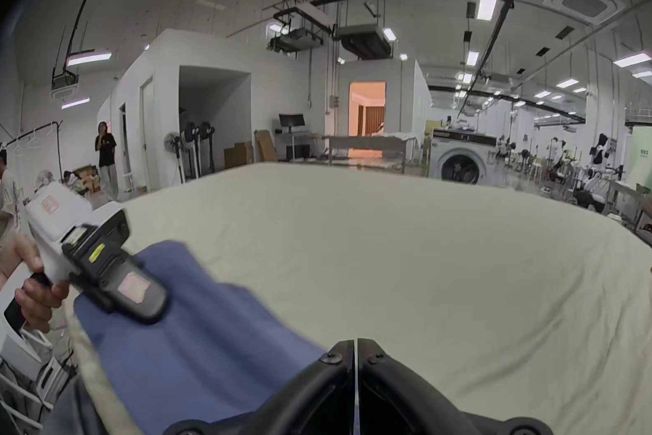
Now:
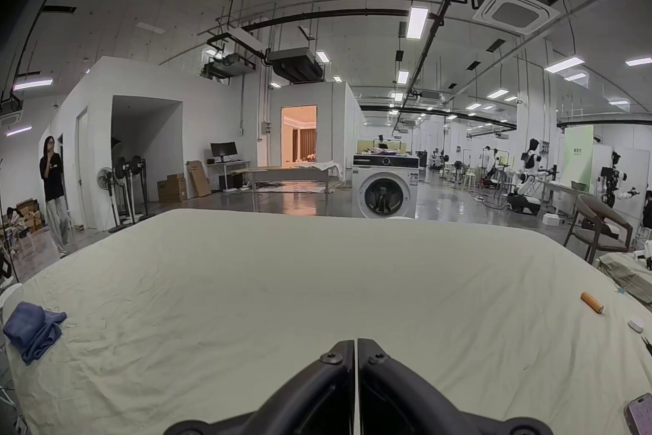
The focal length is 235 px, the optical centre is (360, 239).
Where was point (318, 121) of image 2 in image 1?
[387, 98]
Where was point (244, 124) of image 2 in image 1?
[312, 97]
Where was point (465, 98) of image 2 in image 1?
[534, 85]
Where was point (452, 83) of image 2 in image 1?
[520, 68]
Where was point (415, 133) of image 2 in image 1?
[481, 117]
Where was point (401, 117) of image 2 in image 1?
[468, 99]
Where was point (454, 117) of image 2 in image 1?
[522, 104]
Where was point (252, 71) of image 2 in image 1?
[320, 46]
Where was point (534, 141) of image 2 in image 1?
[603, 136]
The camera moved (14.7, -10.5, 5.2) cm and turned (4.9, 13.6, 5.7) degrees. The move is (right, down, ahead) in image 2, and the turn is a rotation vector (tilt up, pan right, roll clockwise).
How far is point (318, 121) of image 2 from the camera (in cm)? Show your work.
Match in image 1: (387, 98)
Lens distortion: too large to triangulate
Estimated depth: about 635.8 cm
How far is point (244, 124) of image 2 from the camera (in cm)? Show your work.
Match in image 1: (312, 97)
Lens distortion: too large to triangulate
Estimated depth: about 576.0 cm
